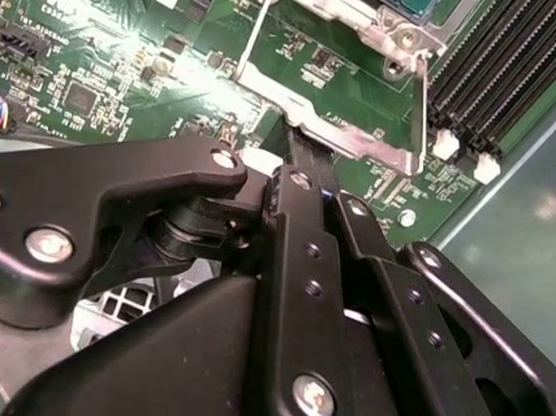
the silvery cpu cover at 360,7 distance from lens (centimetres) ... 17.7
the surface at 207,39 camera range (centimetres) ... 18.9
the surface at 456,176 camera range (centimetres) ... 22.1
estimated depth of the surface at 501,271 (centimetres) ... 19.4
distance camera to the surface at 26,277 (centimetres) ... 6.4
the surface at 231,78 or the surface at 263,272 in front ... surface at 263,272
